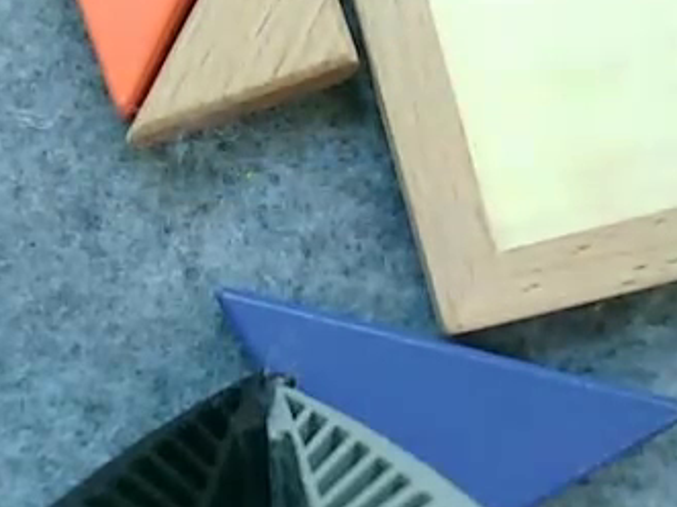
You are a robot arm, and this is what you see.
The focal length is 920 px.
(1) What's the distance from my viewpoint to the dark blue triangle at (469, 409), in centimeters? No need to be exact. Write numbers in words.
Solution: Twelve centimetres.
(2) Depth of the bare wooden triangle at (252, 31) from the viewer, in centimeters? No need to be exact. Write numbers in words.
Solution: Thirteen centimetres.
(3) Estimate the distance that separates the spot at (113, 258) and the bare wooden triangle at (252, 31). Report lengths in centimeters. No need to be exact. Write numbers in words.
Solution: Four centimetres.
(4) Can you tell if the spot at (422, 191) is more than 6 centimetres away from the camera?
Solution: Yes.
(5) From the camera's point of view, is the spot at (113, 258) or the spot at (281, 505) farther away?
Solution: The spot at (113, 258).
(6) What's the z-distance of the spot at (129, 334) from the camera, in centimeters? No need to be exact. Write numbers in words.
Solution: Thirteen centimetres.
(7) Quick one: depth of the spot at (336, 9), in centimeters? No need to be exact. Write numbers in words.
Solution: Thirteen centimetres.
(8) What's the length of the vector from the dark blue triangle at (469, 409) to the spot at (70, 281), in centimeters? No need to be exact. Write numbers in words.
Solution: Six centimetres.
